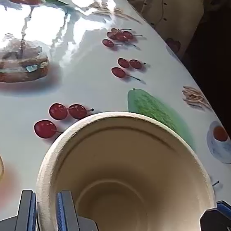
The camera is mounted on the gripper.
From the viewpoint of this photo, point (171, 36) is 616 millimetres away.
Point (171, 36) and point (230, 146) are 354 millimetres apart.
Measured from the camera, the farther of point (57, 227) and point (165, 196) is point (165, 196).
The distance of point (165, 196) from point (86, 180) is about 65 millimetres.
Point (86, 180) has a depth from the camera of 174 millimetres.
